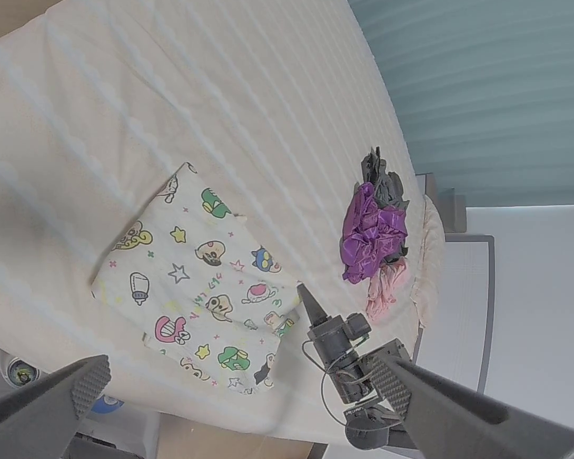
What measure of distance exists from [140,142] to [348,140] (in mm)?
642

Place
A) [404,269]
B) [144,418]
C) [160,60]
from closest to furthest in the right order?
[160,60] → [144,418] → [404,269]

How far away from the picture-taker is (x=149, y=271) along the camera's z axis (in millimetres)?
263

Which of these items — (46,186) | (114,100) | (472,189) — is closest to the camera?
(46,186)

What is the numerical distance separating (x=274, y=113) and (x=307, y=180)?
0.161m

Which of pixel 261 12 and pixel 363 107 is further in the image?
pixel 363 107

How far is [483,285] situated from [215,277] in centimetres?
188.8

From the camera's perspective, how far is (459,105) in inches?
56.24

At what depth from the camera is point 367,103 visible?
3.221 feet

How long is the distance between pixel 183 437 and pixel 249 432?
1.800ft

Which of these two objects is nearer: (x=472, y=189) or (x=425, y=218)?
(x=425, y=218)

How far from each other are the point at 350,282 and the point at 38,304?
0.715m

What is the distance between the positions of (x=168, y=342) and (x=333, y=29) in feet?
3.296

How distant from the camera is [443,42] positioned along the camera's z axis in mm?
1181

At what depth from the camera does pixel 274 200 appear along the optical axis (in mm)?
506

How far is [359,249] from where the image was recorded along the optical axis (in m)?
0.716

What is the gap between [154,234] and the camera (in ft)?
0.905

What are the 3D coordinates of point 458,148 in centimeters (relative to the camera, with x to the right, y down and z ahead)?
(116.0, -53.2, 167.5)

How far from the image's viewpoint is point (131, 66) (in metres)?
0.285

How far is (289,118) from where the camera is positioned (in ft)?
1.828

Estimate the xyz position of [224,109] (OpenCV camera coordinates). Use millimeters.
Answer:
(-97, -197, 414)

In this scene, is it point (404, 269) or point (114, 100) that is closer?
point (114, 100)

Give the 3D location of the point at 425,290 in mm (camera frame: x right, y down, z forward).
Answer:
(748, 322, 1395)
